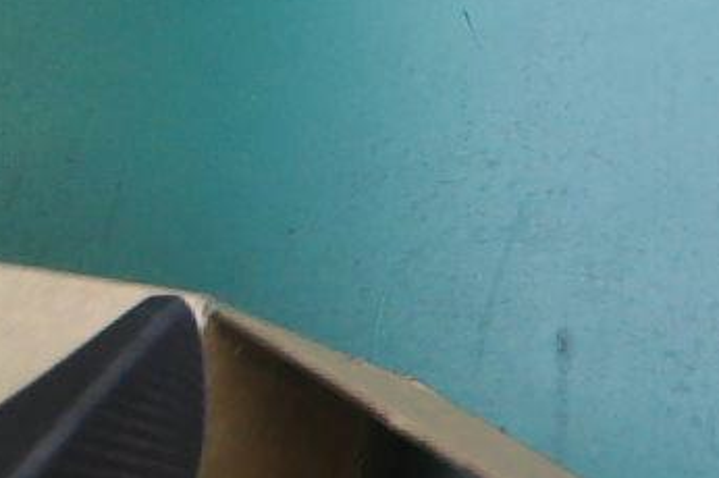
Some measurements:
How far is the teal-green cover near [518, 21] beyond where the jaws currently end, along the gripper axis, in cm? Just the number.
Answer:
32.3
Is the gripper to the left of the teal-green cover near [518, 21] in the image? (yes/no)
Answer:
Yes.
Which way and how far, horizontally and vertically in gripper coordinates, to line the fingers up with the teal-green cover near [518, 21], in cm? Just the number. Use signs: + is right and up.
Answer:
[1.4, -5.0]
